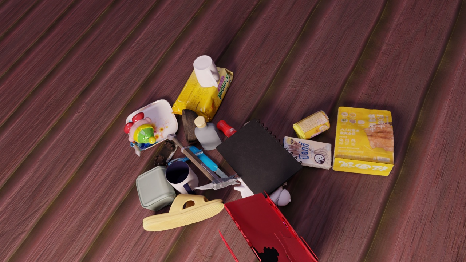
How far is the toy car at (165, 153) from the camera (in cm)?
117.0
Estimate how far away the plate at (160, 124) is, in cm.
125.8
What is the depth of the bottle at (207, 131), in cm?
110.0
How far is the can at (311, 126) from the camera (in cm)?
108.2
